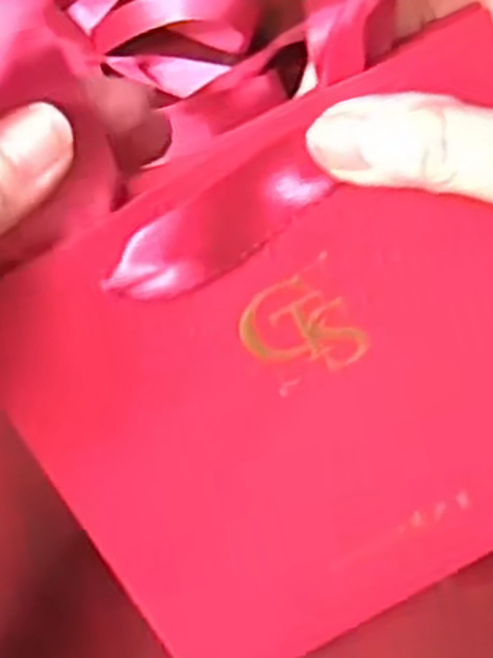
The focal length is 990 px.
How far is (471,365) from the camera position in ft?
0.849

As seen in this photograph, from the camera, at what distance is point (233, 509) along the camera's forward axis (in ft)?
0.864

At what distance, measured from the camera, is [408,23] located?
0.218 metres

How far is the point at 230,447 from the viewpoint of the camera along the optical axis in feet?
0.836

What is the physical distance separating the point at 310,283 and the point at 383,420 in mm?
45

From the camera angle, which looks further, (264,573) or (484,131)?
(264,573)

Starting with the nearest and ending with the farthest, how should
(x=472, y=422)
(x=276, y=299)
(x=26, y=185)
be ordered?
1. (x=26, y=185)
2. (x=276, y=299)
3. (x=472, y=422)

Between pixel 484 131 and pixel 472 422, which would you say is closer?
pixel 484 131

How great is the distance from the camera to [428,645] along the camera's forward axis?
0.945 feet

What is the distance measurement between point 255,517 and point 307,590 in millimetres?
27

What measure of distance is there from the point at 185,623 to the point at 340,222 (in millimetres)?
115

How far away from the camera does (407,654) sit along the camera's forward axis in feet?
0.944

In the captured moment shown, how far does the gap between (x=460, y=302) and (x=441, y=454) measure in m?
0.043

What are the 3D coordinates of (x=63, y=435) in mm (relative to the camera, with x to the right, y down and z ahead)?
(-44, 25, 241)

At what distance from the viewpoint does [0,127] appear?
0.198 meters

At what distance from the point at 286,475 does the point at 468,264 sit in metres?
0.071

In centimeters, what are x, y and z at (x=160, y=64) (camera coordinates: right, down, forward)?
(-3.7, -11.2, 40.9)

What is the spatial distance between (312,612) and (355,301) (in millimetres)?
89

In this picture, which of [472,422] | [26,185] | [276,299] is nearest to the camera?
[26,185]

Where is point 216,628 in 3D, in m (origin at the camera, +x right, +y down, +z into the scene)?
(-0.008, 0.078, 0.274)

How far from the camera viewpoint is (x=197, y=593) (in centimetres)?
26.9

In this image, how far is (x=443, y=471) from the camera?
269 millimetres
